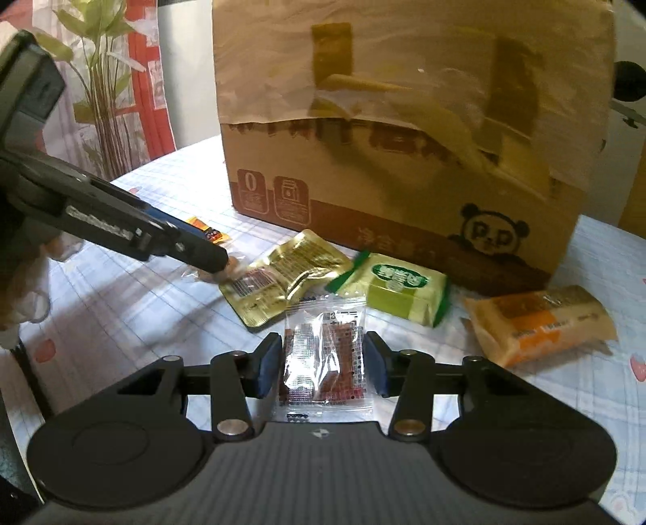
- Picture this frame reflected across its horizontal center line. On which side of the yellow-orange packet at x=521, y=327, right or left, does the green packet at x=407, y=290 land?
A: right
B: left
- B
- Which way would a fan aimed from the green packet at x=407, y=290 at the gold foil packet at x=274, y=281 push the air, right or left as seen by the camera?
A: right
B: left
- B
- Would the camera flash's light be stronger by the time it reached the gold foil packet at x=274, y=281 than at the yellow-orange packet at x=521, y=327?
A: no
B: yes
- A
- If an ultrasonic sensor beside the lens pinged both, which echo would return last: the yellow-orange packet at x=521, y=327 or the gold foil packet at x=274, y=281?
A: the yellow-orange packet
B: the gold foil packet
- B
